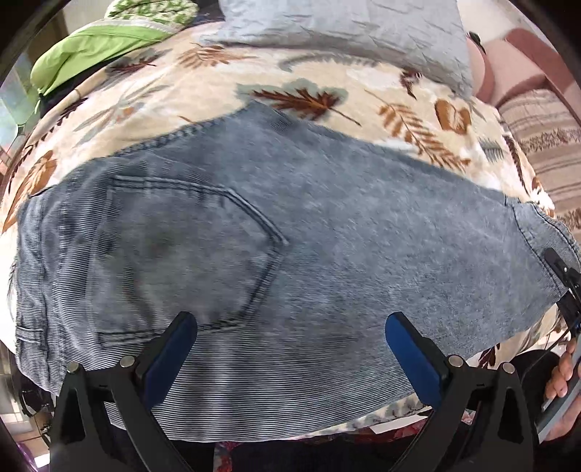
Which sits further from the lens, the bed seen at (327, 91) or point (439, 358)?
Answer:
The bed seen at (327, 91)
Can you tell how far point (338, 77) is from the camera? Round it.
Answer:
26 centimeters
How far does the camera sit from point (178, 256)? Round it.
Answer:
12 centimeters
Depth to point (421, 383), please. Round it.
Answer:
6 centimeters
distance from camera to point (319, 287)? Round it.
Answer:
14 centimeters
depth from camera for point (326, 352)
Round it.
Answer:
12 centimeters
Please report the distance between the lens and point (134, 244). Round it.
Answer:
12 centimeters
Between the bed seen at (327, 91) and point (439, 358), how far is it? Round it.
Answer:
31 centimeters
